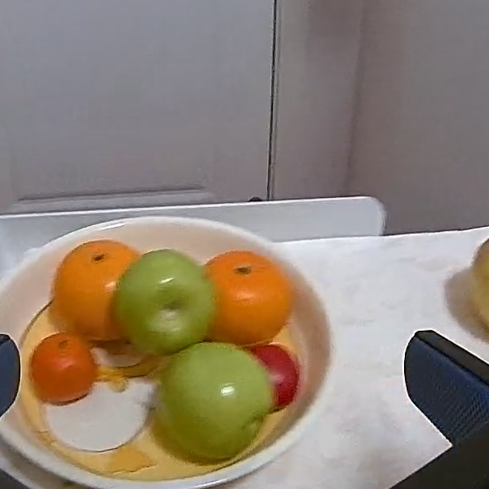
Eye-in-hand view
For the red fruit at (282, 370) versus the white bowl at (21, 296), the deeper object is the white bowl.
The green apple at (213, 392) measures 2.1 inches across.
